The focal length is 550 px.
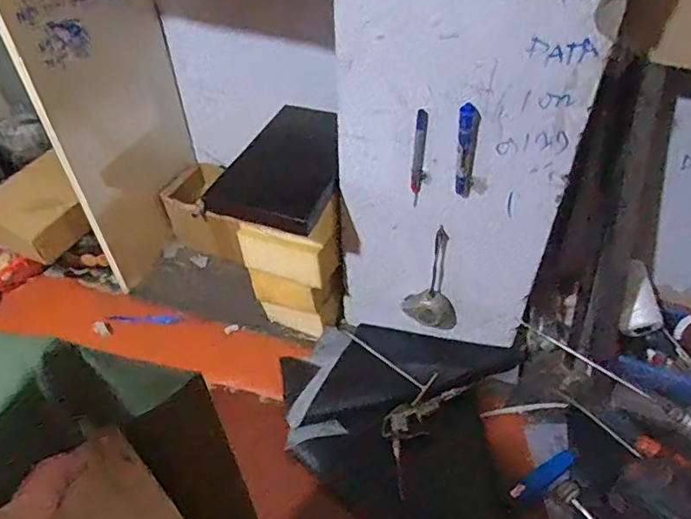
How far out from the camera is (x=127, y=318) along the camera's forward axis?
3.453 ft

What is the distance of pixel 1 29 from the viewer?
0.763 meters

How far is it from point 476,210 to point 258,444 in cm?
49.5

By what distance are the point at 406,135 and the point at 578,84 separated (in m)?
0.223

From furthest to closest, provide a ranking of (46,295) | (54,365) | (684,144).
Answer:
(46,295) → (684,144) → (54,365)

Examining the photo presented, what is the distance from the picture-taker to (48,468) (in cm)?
29.0

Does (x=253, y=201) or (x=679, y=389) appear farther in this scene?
(x=253, y=201)

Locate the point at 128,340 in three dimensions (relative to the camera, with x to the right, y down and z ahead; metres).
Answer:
(-0.395, 0.149, 1.037)

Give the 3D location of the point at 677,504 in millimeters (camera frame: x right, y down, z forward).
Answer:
(477, 352, 742)

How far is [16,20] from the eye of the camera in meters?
0.775

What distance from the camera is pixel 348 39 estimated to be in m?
0.669

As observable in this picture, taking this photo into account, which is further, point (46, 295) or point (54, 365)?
point (46, 295)

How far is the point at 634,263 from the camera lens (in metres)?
0.877

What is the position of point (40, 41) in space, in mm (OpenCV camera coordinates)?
(-429, -309, 816)

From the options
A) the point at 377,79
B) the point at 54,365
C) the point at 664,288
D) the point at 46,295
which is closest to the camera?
the point at 54,365

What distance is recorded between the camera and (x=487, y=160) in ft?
2.322

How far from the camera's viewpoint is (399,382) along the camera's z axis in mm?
921

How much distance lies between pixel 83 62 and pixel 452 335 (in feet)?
2.462

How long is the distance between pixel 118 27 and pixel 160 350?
0.556m

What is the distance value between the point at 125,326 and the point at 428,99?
0.708m

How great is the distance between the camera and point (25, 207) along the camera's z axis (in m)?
1.085

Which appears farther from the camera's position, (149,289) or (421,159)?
(149,289)

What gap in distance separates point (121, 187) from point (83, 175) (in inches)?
4.43
